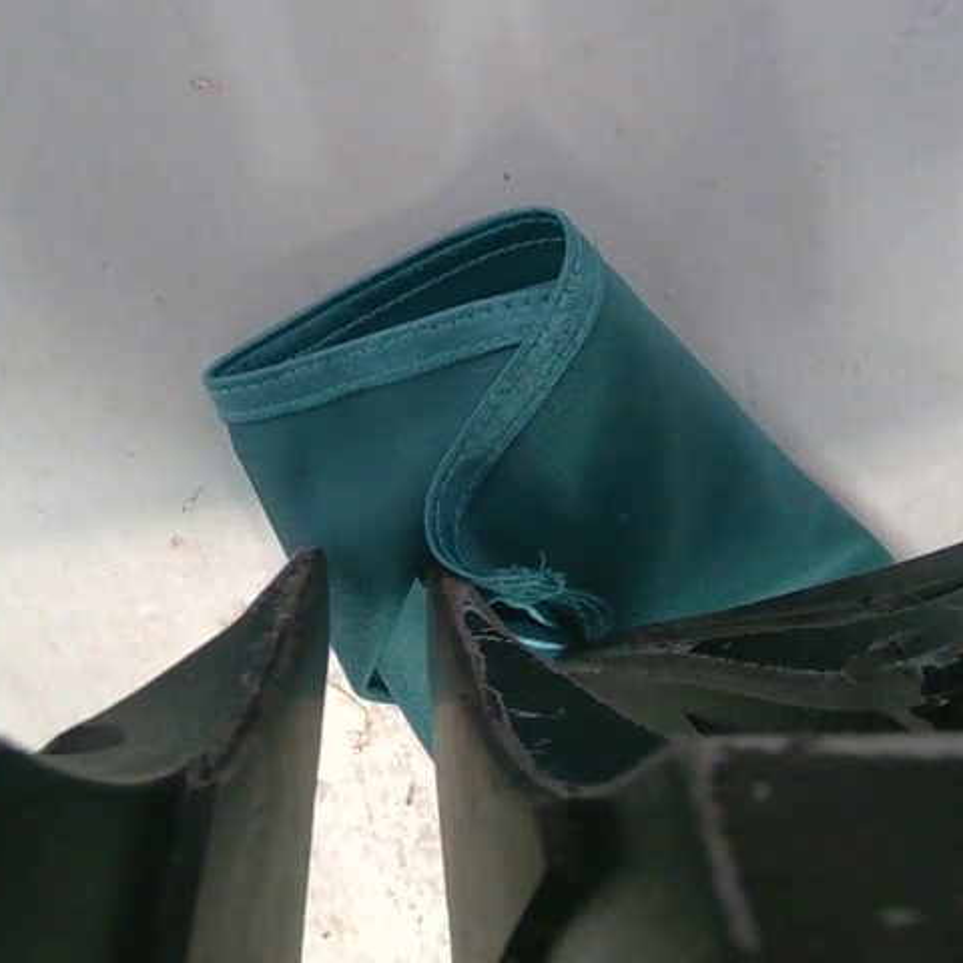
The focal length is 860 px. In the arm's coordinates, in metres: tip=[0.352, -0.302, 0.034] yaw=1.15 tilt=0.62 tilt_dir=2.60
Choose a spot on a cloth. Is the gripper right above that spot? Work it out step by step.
Cloth: pixel (484, 426)
Spot straight below the gripper: (369, 581)
Gap right in the picture ≈ 0.019 m
Gap up in the picture ≈ 0.029 m
Picture right, in the arm's axes = (cos(yaw), sin(yaw)) = (cos(1.15), sin(1.15)) = (0.408, 0.913)
Picture up, in the arm's axes = (-sin(yaw), cos(yaw)) = (-0.913, 0.408)
Move = gap right · picture right + gap up · picture up = 0.019 · (0.408, 0.913) + 0.029 · (-0.913, 0.408) = (-0.019, 0.029) m
Goal = tip + move = (0.352, -0.302) + (-0.019, 0.029) = (0.333, -0.273) m
Distance to move = √((-0.019)² + 0.029²) = 0.035 m
Lined up (within 0.02 m)? 0.035 ≥ 0.02, so no
